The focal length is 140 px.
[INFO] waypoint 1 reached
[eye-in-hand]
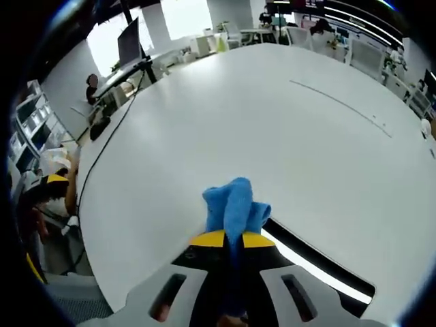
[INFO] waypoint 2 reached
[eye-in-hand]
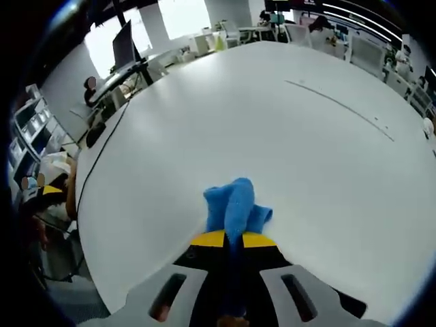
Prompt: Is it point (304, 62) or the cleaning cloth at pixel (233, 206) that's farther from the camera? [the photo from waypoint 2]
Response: Point (304, 62)

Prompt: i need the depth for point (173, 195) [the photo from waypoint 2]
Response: 16.6 cm

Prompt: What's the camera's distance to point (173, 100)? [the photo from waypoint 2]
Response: 30.5 cm

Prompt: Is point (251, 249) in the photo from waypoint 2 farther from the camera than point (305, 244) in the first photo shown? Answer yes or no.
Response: No

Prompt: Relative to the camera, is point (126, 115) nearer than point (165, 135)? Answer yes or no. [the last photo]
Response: No

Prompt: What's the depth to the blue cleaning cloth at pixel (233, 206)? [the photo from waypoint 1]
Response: 11.0 cm

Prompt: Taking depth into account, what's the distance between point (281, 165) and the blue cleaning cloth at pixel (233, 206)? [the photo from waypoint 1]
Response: 8.7 cm

